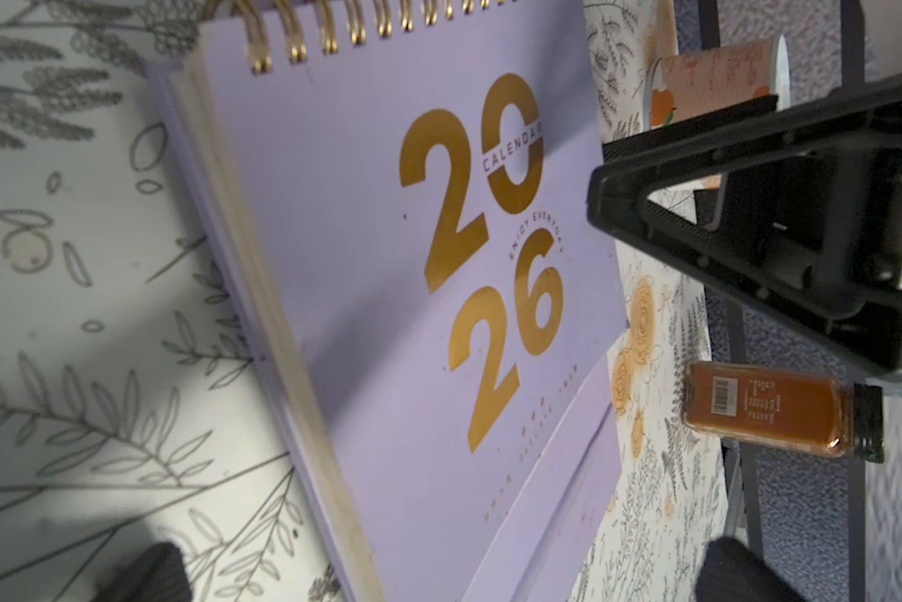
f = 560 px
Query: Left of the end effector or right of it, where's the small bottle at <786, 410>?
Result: Right
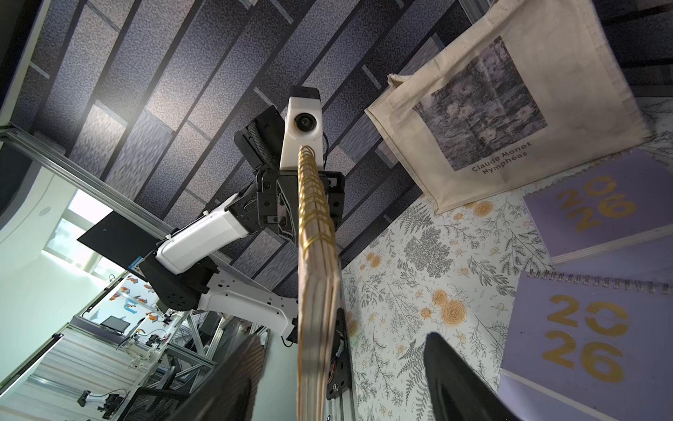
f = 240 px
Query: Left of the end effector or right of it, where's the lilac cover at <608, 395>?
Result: Right
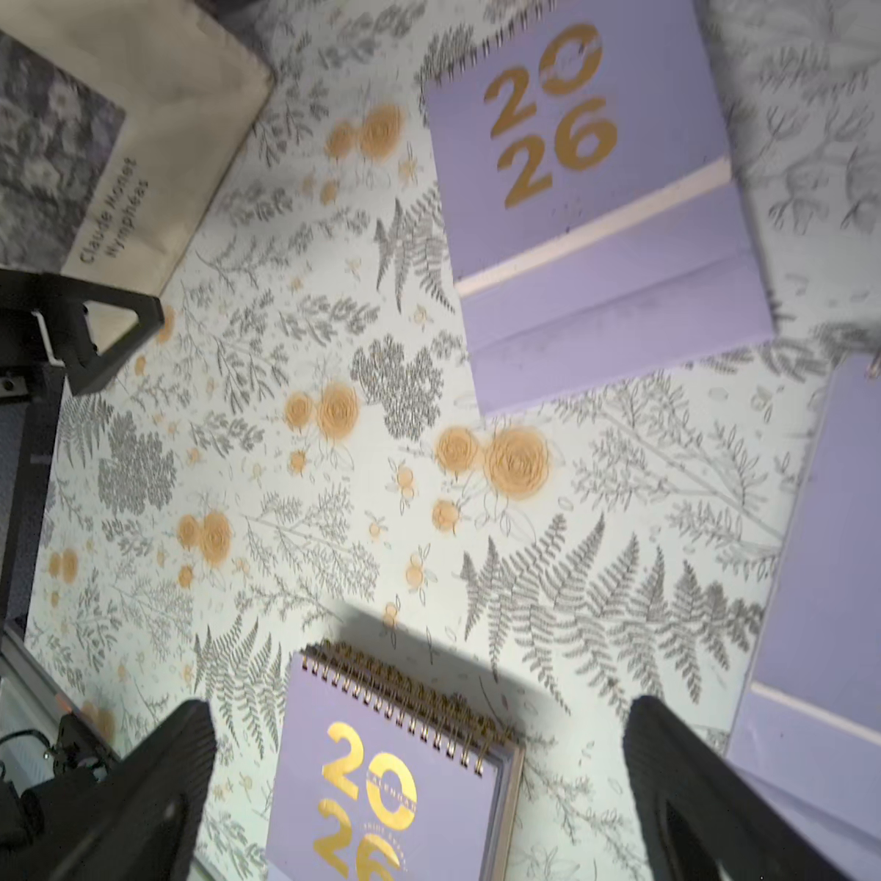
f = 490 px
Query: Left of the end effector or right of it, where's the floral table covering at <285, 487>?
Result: Left
